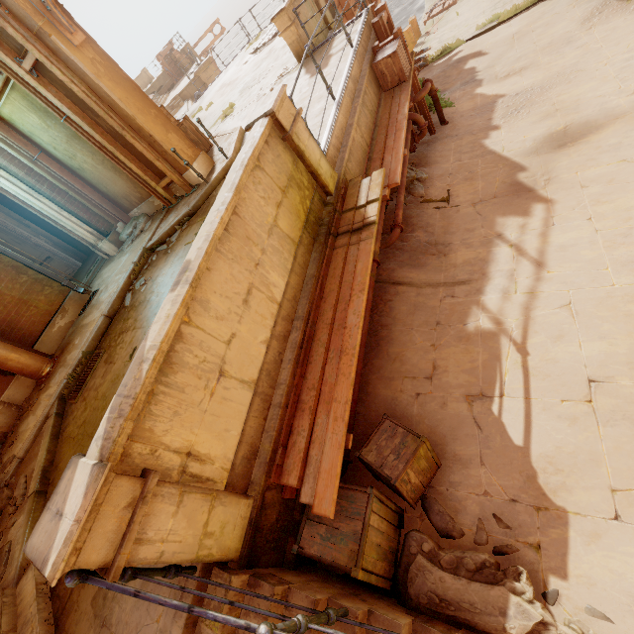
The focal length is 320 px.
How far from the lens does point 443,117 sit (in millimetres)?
8570

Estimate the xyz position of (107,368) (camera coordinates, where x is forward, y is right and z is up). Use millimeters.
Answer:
(5938, -3924, -956)

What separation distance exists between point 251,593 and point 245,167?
3973mm

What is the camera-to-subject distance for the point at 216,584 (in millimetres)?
2436

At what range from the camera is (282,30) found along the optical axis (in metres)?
8.45

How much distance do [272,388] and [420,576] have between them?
221 cm

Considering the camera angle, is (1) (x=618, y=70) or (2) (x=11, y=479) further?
(1) (x=618, y=70)

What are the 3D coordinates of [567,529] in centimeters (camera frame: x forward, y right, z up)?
(284, 224, -191)

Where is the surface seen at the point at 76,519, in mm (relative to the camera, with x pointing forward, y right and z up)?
(1927, -1460, -1231)

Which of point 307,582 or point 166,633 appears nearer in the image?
point 166,633

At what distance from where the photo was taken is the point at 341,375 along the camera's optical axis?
11.4 ft

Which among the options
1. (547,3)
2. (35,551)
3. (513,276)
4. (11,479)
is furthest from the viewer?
(547,3)

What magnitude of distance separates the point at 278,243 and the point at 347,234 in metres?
1.19

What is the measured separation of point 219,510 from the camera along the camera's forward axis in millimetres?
2740

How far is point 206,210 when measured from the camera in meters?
7.25

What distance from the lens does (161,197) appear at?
838 centimetres

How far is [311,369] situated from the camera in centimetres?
375

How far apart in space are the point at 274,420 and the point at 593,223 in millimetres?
5502

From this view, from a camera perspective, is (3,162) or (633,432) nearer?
(633,432)

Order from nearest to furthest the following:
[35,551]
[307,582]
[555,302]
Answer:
[35,551] < [307,582] < [555,302]

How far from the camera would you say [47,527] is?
6.73 ft

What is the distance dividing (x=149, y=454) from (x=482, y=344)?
4.05 meters

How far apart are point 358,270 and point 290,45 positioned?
8.35m
